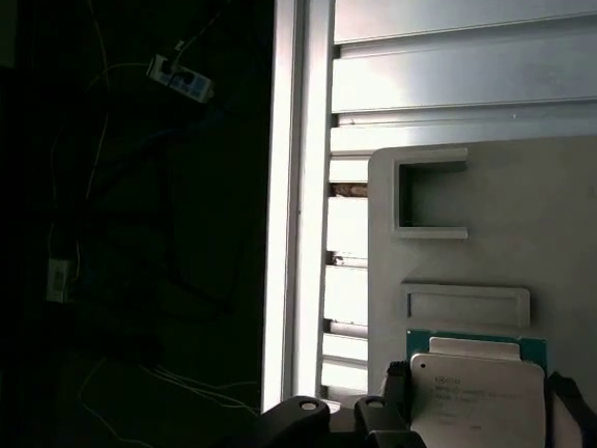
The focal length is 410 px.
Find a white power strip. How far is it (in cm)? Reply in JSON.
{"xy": [182, 79], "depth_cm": 113.5}
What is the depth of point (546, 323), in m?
0.184
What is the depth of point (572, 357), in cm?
18.1
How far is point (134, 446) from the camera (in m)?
1.214
